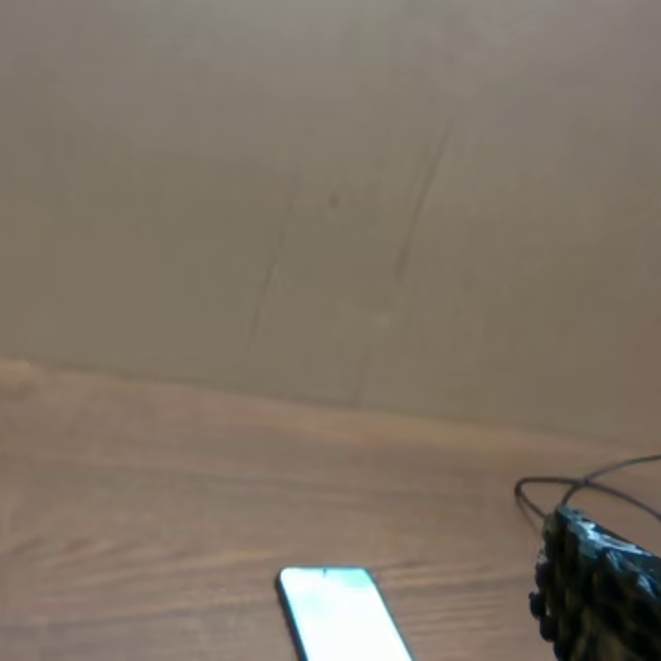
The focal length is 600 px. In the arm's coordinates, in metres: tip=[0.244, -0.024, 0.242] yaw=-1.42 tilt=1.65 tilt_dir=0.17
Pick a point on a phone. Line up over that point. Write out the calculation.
Phone: at (344, 630)
Going straight down, the gripper lands: below the picture
Offset right in the picture ≈ 0.124 m
Offset up in the picture ≈ 0.221 m
Picture right, in the arm's axes = (cos(yaw), sin(yaw)) = (cos(-1.42), sin(-1.42)) = (0.150, -0.989)
Picture up, in the arm's axes = (-sin(yaw), cos(yaw)) = (0.989, 0.150)
Move = offset right · picture right + offset up · picture up = 0.124 · (0.150, -0.989) + 0.221 · (0.989, 0.150) = (0.237, -0.089) m
Target = tip + move = (0.244, -0.024) + (0.237, -0.089) = (0.481, -0.113) m
Length of the move = √(0.237² + (-0.089)²) = 0.253 m
Already lined up (within 0.02 m)? 0.253 ≥ 0.02, so no
